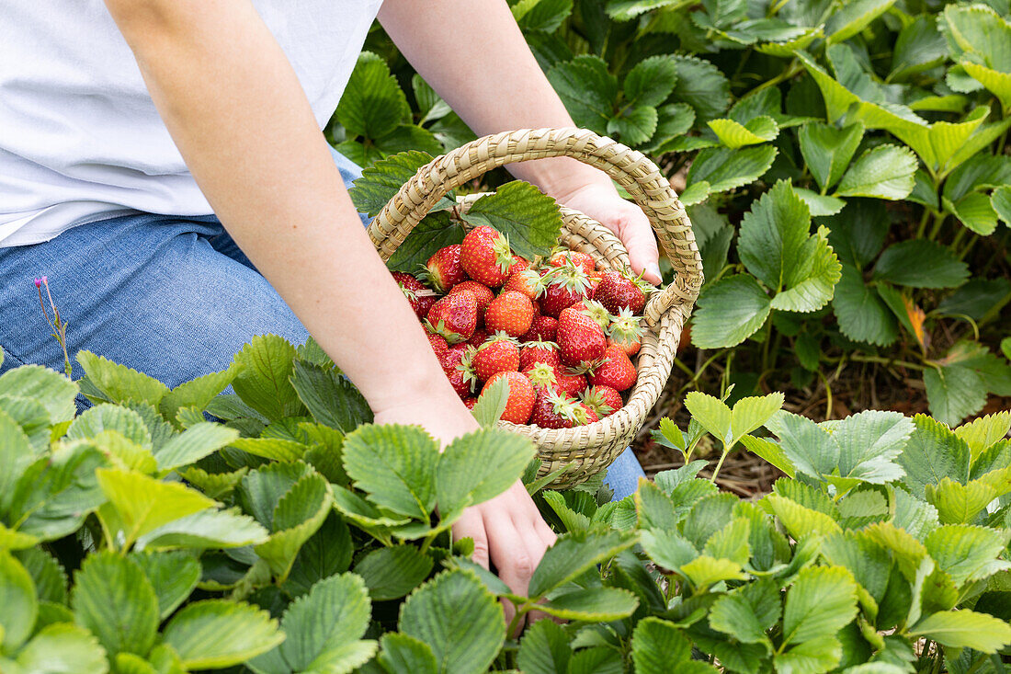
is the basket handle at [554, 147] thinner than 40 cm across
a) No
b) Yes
b
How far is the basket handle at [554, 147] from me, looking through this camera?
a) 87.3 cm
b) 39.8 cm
a
